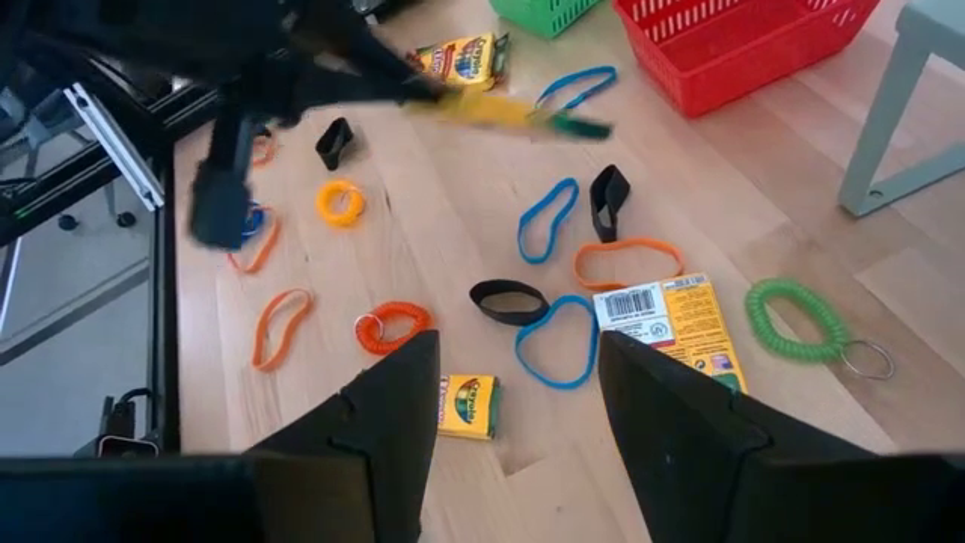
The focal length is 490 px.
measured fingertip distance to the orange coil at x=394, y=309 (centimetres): 27
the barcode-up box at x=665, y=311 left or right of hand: right
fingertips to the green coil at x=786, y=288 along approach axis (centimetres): 17
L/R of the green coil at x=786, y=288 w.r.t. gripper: right
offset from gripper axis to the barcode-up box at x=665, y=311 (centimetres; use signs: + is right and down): 10, 7
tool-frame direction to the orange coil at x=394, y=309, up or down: down
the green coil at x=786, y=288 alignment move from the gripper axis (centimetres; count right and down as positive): 17, 6
